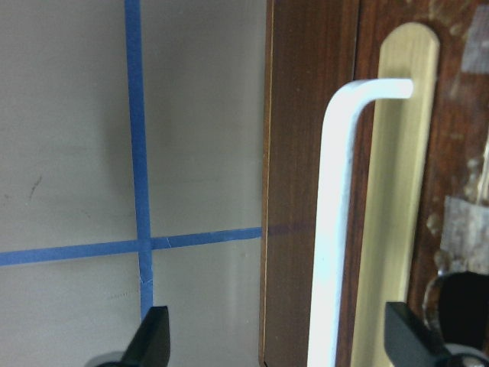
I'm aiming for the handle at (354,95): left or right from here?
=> right
